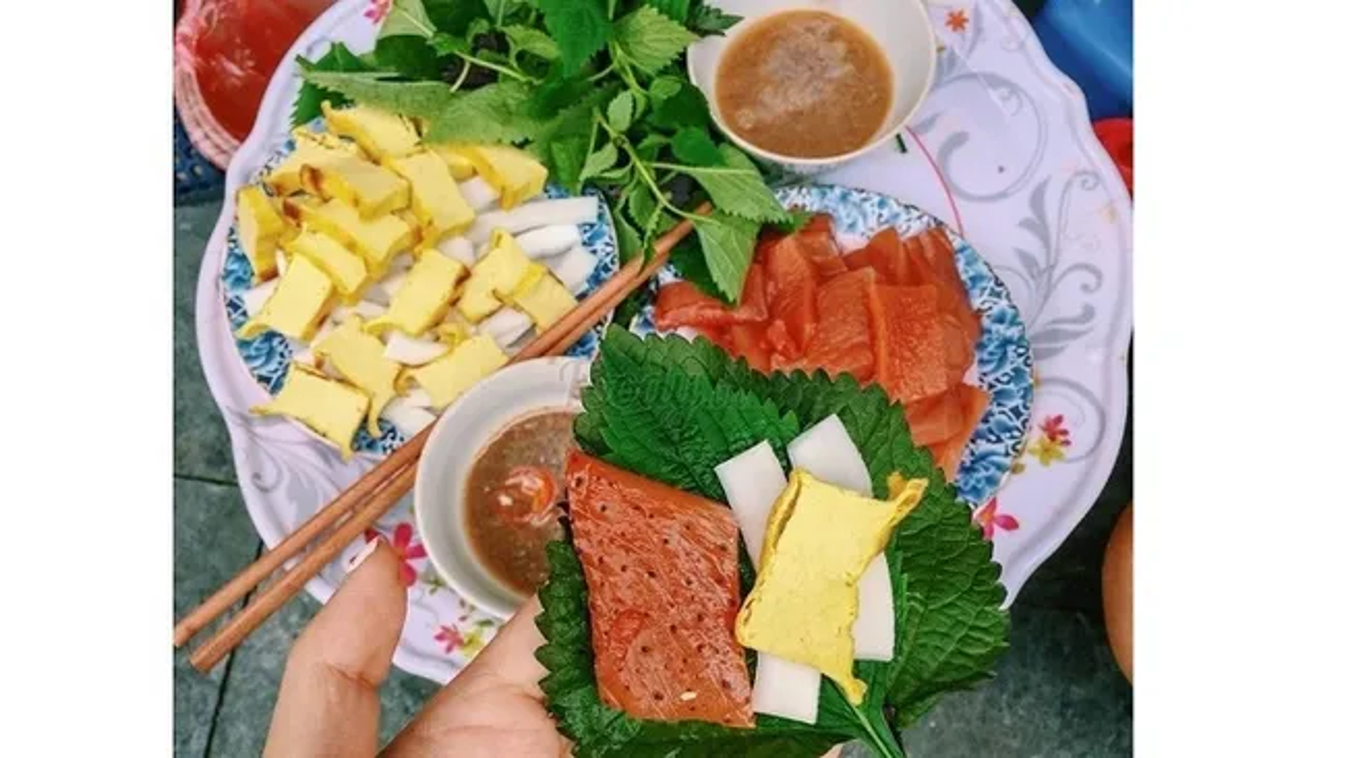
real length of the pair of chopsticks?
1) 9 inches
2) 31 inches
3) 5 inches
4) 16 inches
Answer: 1
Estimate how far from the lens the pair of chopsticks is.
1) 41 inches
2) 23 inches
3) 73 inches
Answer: 2
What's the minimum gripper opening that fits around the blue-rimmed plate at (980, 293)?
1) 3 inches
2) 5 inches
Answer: 2
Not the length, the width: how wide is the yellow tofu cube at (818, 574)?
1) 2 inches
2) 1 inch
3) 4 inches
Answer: 2
